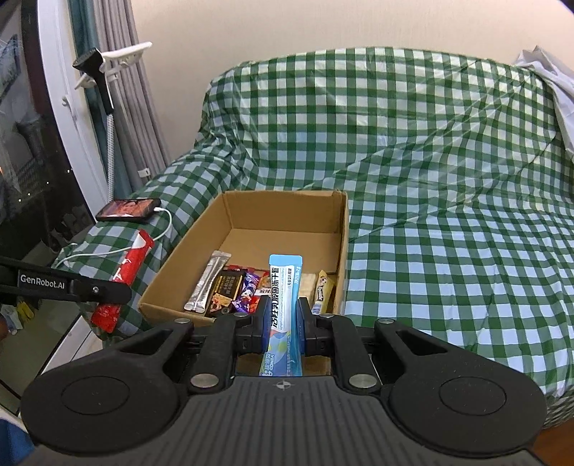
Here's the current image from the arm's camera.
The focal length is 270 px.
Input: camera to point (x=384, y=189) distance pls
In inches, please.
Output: 27 in
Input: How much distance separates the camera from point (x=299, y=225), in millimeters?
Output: 595 mm
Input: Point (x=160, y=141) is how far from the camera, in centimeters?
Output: 109 cm
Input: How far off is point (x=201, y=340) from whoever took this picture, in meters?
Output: 0.09 m
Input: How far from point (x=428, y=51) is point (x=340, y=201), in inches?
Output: 23 in
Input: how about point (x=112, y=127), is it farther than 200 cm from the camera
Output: No
